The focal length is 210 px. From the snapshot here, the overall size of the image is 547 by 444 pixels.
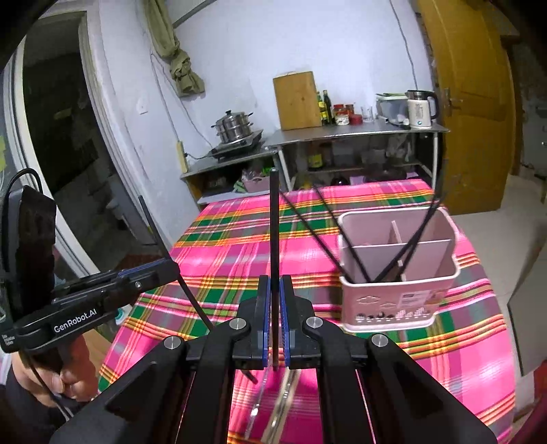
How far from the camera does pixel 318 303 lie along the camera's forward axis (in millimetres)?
320

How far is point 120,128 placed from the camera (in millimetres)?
922

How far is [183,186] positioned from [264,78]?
3.433 ft

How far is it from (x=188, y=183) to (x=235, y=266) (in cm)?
125.1

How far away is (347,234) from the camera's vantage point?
0.27 metres

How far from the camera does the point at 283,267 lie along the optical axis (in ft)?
1.32

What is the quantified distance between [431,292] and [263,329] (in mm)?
220

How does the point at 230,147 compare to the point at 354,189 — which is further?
the point at 230,147

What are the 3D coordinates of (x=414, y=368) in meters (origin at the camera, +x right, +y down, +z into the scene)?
(0.048, 0.047, 0.047)

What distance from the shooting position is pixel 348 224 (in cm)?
26.6

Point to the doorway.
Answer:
[61,143]

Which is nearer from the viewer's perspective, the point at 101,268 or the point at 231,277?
the point at 231,277

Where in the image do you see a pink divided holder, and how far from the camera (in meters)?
(398,301), 0.206 meters

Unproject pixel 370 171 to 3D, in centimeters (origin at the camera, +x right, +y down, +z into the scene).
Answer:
(69.8, -41.3, 134.3)

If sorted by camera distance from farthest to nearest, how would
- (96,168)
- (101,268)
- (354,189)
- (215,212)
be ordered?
(96,168), (101,268), (215,212), (354,189)

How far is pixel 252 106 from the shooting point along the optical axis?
4.832ft

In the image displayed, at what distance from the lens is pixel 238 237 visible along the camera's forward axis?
20.89 inches

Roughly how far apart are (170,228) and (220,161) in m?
0.59

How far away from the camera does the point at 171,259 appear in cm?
15.6
